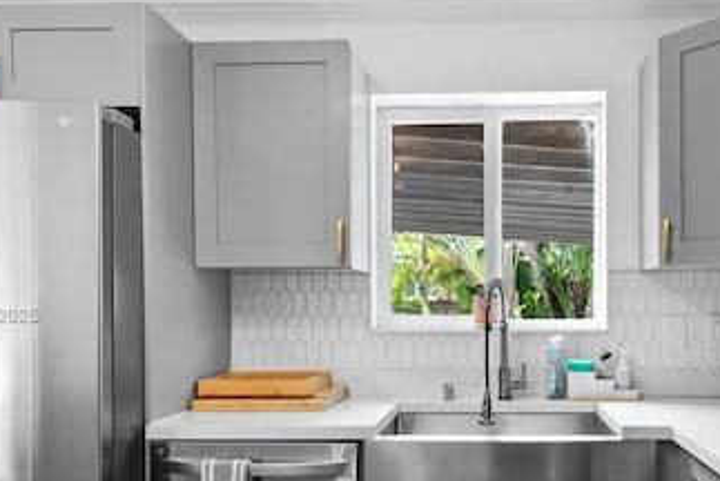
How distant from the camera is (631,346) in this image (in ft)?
10.6

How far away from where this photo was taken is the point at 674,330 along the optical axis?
127 inches

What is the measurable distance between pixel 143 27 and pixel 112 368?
3.45 ft

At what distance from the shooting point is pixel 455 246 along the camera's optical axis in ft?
11.6

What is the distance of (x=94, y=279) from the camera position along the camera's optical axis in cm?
242

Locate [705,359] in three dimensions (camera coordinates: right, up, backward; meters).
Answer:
(1.35, -0.46, -3.18)

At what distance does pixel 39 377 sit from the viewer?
2.38m

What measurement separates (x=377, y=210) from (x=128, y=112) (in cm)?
109

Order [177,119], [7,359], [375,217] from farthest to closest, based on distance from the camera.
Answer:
1. [375,217]
2. [177,119]
3. [7,359]

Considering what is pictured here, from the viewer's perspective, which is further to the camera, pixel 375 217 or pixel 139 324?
pixel 375 217

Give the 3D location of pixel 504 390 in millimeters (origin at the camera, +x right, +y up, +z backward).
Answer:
(545, -566, -3137)

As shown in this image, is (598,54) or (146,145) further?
(598,54)

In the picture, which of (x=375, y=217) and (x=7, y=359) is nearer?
(x=7, y=359)

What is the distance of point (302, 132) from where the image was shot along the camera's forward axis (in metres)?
3.07

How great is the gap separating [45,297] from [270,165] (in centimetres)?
94

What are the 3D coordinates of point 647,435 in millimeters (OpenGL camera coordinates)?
(837, -567, -2371)

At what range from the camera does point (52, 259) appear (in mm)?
2422

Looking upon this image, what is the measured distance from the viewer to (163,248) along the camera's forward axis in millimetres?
2820

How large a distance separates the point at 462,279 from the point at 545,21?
3.52ft

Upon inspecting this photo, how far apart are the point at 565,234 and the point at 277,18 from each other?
4.70 ft

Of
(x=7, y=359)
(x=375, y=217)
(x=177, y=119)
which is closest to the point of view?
(x=7, y=359)

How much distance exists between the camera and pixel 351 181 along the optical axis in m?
3.05

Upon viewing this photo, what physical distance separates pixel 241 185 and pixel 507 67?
1156 mm
